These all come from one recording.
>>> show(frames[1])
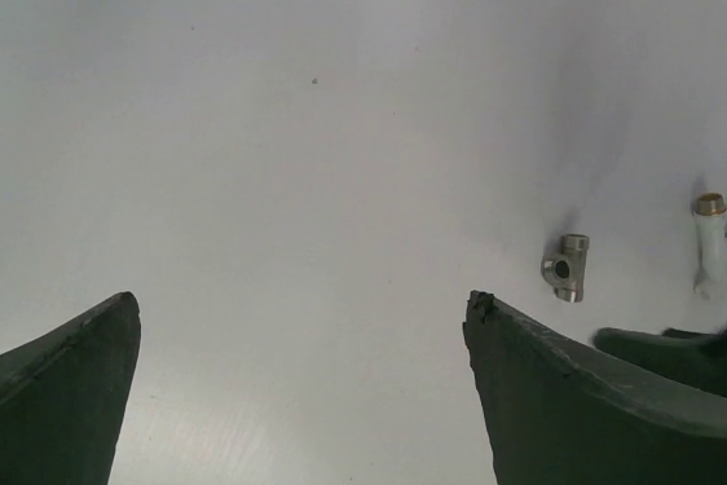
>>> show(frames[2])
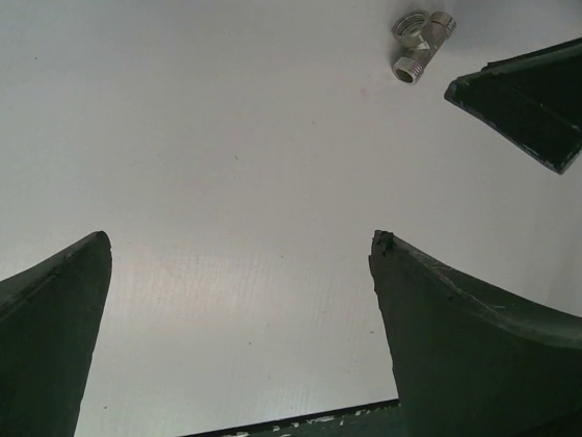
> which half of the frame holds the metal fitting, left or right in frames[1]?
Right.
